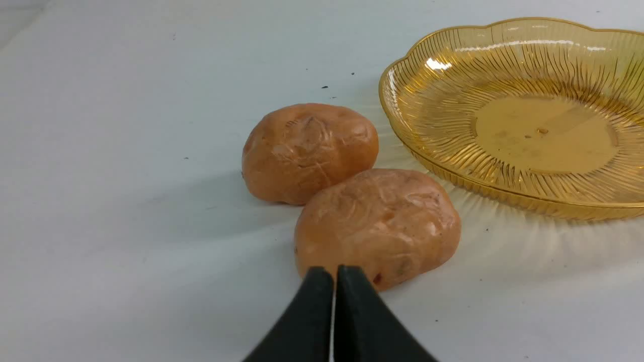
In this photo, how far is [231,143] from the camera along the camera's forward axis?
0.359 m

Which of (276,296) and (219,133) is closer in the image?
(276,296)

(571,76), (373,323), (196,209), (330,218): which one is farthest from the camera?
(571,76)

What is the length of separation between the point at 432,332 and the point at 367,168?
4.22 inches

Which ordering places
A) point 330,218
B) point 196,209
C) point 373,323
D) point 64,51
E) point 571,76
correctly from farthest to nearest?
point 64,51 → point 571,76 → point 196,209 → point 330,218 → point 373,323

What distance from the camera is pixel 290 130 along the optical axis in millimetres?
273

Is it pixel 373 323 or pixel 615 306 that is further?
pixel 615 306

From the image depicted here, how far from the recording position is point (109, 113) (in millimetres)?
396

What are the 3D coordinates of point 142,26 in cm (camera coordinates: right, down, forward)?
(-20.9, -18.4, 52.4)

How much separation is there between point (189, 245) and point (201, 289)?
3.6 cm

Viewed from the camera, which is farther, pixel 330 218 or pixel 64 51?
pixel 64 51

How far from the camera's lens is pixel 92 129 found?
14.95 inches

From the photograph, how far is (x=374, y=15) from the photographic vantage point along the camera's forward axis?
1.793 ft

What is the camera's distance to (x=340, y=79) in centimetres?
42.7

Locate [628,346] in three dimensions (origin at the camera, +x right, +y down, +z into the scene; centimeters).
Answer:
(15.6, 8.2, 23.3)

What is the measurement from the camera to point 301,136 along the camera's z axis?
0.889 feet

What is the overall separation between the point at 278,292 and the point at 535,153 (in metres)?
0.213

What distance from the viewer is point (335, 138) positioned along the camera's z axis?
0.274 m

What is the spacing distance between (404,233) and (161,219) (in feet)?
0.553

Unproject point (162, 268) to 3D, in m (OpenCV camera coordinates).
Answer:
(-0.097, 0.049, 0.273)

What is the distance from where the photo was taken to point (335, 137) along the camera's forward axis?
0.274 metres

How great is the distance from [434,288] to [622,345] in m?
0.097
